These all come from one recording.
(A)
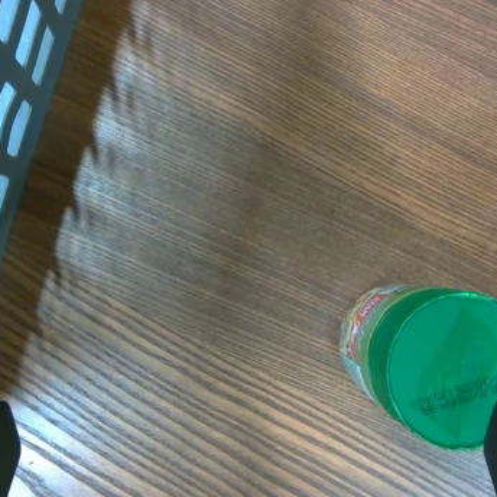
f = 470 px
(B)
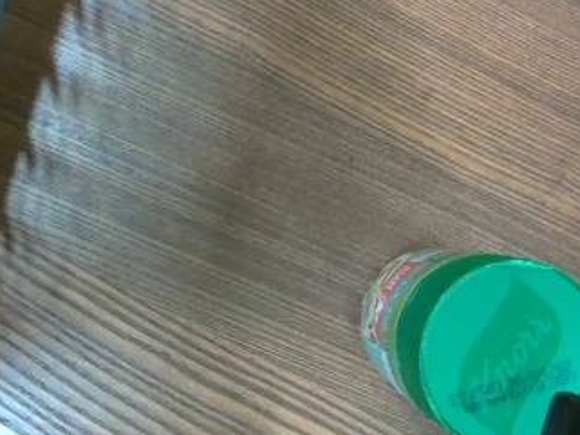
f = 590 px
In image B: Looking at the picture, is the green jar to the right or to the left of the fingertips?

right

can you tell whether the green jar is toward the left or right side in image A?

right

